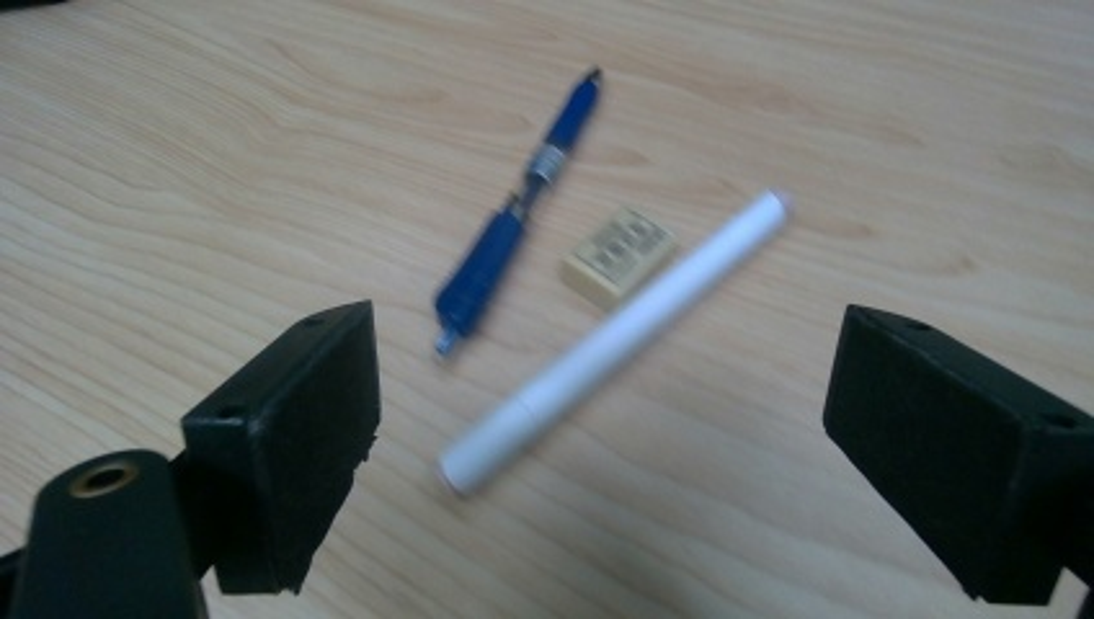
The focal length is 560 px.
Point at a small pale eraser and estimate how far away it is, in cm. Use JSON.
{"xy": [625, 251], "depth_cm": 17.5}
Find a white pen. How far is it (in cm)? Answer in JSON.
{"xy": [517, 421], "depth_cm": 14.6}
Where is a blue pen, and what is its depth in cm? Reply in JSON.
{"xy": [465, 292], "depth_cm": 17.1}
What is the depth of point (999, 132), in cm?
22.5
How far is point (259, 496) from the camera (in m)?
0.064
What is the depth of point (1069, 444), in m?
0.061
